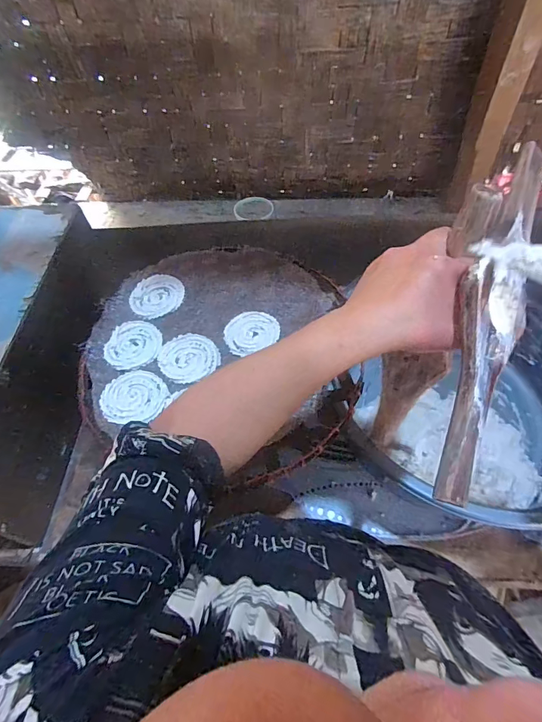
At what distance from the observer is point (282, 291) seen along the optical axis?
61.6 cm

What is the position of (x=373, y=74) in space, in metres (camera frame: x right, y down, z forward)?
(0.174, -0.496, 0.665)

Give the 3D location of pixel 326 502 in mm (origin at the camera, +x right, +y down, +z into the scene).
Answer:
(82, 211, 662)

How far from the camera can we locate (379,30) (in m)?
0.60

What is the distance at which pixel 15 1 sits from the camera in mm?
585

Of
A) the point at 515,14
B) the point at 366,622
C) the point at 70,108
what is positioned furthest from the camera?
the point at 70,108

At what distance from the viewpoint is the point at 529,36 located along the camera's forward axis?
20.97 inches

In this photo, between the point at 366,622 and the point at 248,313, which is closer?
the point at 366,622

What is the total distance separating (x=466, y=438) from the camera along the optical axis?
264mm

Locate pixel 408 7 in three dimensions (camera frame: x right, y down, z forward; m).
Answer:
(0.205, -0.537, 0.575)

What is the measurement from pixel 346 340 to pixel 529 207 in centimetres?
16.5

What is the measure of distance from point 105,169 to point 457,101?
0.73 m

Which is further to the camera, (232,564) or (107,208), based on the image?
(107,208)

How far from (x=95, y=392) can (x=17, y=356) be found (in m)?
0.13

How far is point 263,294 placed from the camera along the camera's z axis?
2.029ft

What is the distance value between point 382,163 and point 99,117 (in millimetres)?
588

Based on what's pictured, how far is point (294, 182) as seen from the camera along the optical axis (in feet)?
2.89

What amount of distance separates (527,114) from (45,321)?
2.969 feet

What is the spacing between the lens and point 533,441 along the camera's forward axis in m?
0.69

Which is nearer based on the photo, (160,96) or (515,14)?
(515,14)

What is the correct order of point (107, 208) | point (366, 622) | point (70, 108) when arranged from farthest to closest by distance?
1. point (107, 208)
2. point (70, 108)
3. point (366, 622)

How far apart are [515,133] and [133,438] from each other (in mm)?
874

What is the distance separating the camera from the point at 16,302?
58.9 cm
